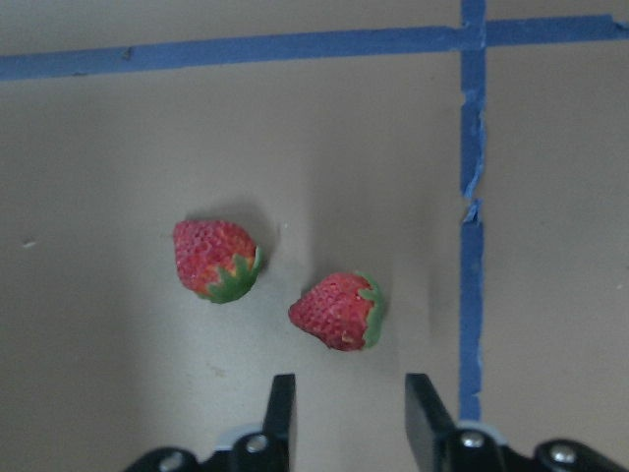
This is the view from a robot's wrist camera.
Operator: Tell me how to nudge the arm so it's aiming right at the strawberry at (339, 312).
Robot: left 0.1 inches, up 1.1 inches
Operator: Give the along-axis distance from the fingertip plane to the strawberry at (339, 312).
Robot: approx. 0.5 inches
